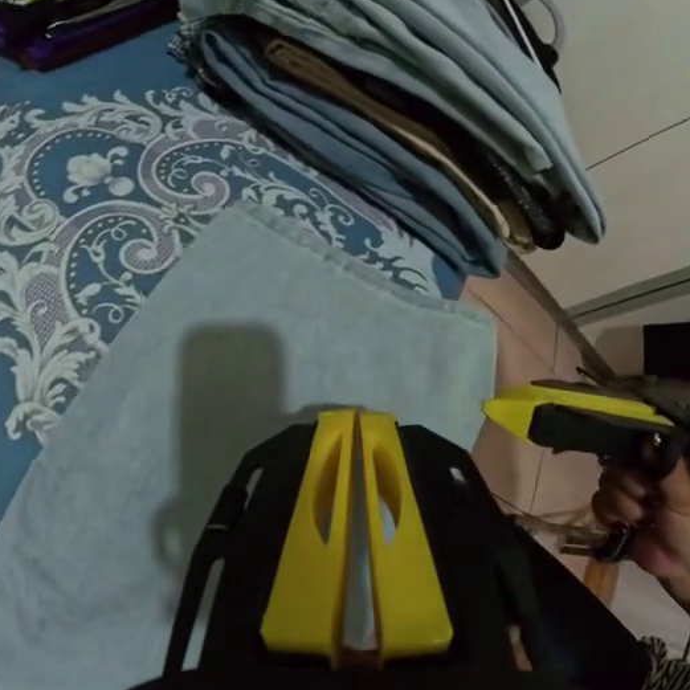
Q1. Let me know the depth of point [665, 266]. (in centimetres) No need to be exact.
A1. It's about 128 centimetres away.

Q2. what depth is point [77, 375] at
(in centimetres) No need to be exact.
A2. The camera is 25 centimetres from point [77, 375].

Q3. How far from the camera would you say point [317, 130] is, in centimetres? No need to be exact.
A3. Maybe 38 centimetres.

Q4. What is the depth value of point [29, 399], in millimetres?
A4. About 226 millimetres from the camera.

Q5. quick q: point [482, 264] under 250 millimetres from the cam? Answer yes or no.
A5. no

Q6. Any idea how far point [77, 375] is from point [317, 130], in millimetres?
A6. Around 330 millimetres, point to point.

